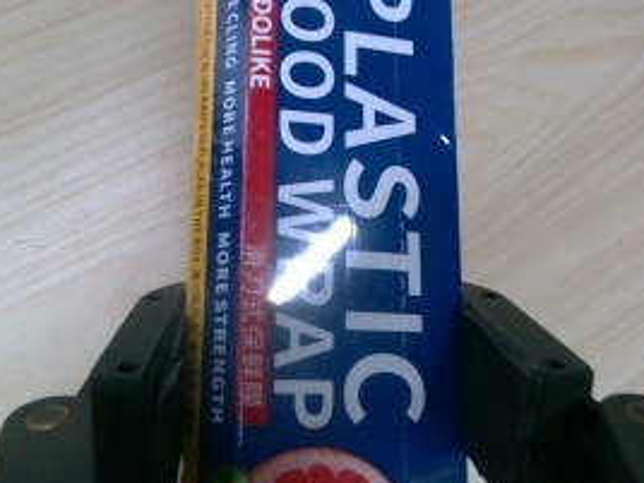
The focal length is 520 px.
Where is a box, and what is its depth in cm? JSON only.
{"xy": [325, 474], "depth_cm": 8.2}
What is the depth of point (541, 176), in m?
0.23
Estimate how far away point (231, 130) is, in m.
0.09
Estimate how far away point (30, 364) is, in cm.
18.3
